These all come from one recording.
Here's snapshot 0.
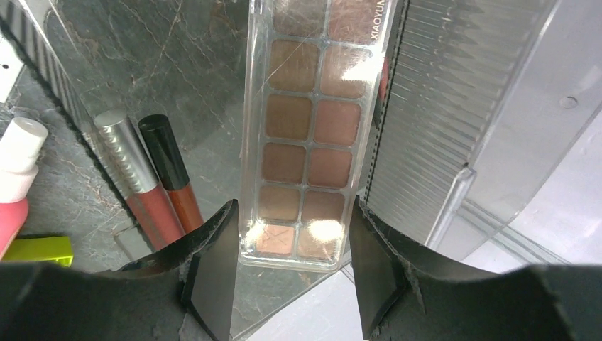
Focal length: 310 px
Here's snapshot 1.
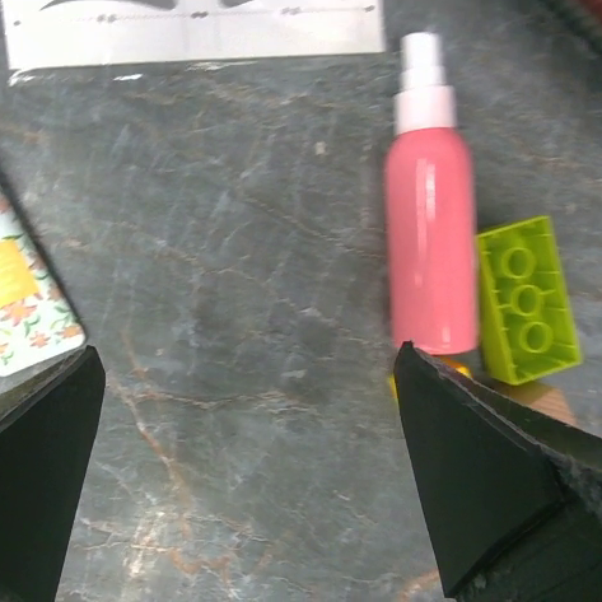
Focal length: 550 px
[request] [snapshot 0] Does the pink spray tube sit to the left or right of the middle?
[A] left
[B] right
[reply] [A]
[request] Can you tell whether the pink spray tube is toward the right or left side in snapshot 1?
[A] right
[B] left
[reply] [A]
